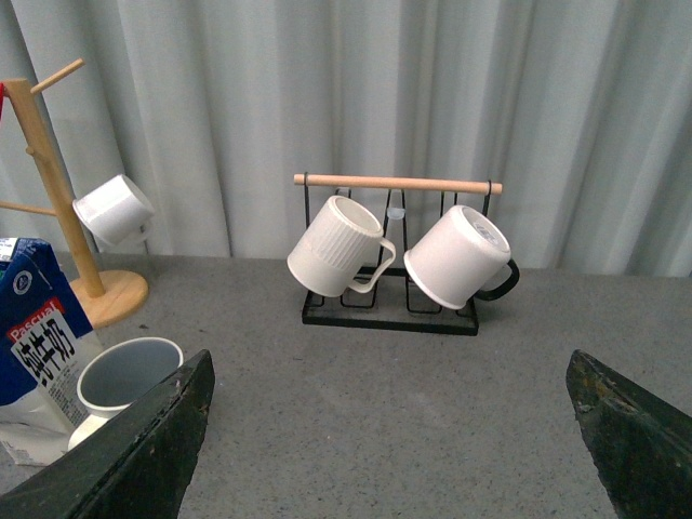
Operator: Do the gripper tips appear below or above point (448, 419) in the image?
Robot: In the image, the gripper tips are above point (448, 419).
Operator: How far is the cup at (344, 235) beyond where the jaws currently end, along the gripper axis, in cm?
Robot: 34.8 centimetres in the pointing direction.
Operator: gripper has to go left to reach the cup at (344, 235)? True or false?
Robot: True
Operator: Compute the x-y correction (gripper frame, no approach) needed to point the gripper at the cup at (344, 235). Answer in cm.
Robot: The gripper should go 1.2 centimetres to the left and 13.8 centimetres down.
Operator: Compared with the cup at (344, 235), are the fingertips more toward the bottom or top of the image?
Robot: The fingertips are nearer the bottom of the image than the cup at (344, 235).
